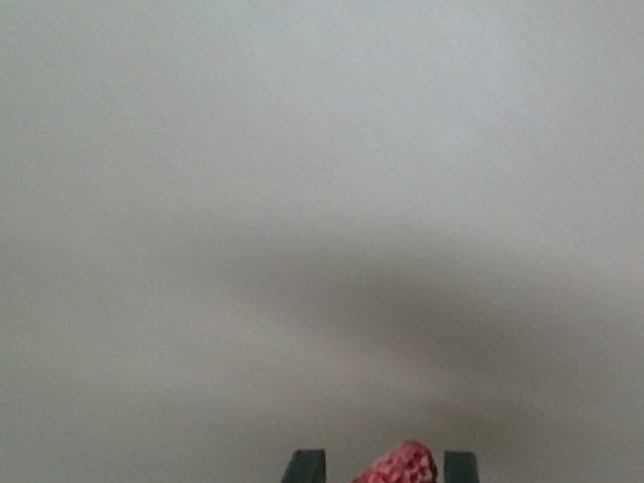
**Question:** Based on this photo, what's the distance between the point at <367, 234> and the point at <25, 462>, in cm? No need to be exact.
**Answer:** about 19 centimeters

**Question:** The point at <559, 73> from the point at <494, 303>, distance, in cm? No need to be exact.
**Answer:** about 10 centimeters

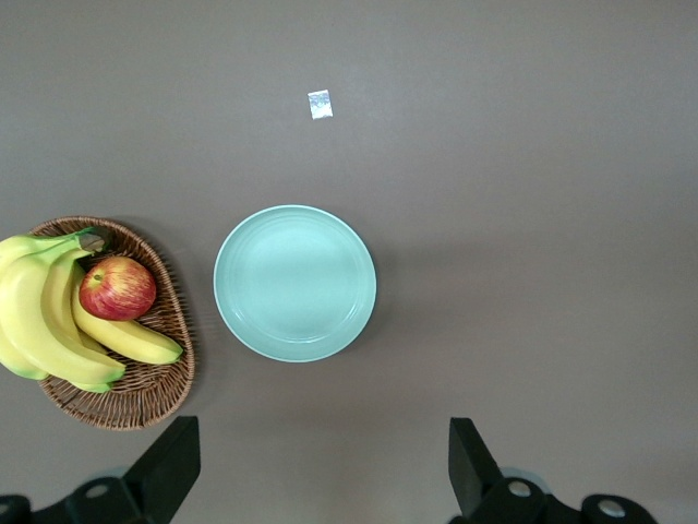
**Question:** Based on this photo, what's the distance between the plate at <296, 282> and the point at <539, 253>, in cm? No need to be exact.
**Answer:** about 31 centimeters

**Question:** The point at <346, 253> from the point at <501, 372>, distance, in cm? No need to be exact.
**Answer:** about 26 centimeters

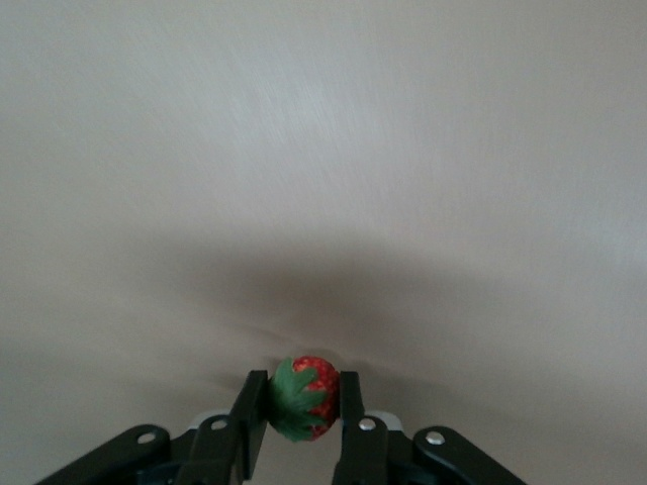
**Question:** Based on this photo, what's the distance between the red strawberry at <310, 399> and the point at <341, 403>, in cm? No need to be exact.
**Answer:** about 1 centimeter

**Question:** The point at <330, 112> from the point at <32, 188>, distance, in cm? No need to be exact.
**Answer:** about 13 centimeters

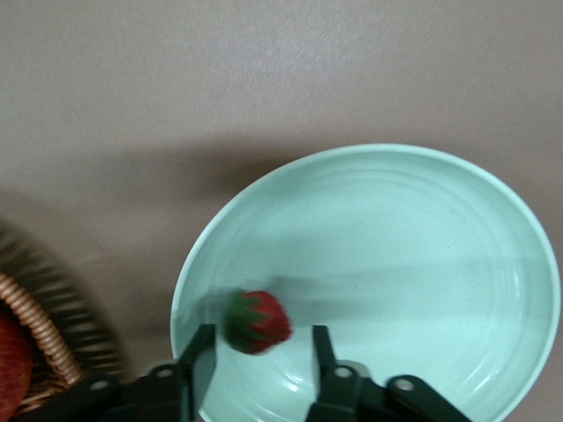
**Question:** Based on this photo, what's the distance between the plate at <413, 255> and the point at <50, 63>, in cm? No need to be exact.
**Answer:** about 20 centimeters

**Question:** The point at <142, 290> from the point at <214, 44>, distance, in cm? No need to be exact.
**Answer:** about 13 centimeters

